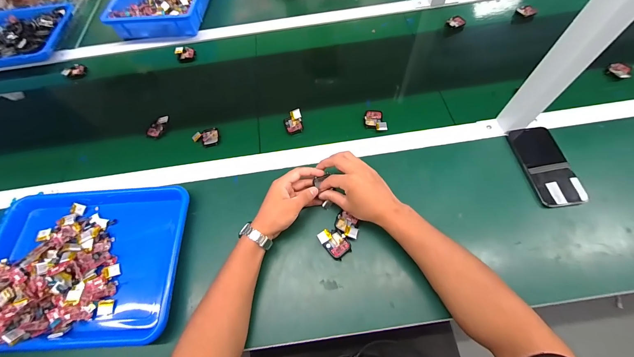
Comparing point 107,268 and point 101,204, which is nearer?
point 107,268

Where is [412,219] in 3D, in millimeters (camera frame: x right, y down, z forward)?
(141, 61, 397)

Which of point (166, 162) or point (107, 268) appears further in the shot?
point (166, 162)

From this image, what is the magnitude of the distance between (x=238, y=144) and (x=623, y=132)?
730mm

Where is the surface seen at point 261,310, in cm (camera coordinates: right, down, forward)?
(-8.4, 20.0, 40.9)

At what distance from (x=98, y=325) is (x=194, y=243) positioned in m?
0.172

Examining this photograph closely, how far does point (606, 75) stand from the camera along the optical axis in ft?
1.891

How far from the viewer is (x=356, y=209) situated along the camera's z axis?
0.412 meters

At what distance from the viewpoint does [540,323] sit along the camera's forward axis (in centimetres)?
32.8

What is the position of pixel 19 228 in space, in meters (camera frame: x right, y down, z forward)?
(-0.532, 0.090, 0.483)

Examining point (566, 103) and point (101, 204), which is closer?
point (101, 204)

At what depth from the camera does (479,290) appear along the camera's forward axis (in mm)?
349

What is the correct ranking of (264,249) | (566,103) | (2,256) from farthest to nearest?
1. (566,103)
2. (2,256)
3. (264,249)

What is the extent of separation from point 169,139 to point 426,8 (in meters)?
0.735

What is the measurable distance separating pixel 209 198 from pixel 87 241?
20.2 cm

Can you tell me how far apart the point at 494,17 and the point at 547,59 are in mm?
424

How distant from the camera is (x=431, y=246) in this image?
1.255 ft

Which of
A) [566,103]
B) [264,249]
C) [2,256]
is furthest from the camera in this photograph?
[566,103]

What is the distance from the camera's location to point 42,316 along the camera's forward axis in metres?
0.408

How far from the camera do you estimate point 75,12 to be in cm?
78.7

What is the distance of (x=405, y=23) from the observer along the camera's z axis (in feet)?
2.333

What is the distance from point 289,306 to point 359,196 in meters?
0.201

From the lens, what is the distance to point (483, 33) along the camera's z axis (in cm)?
60.5
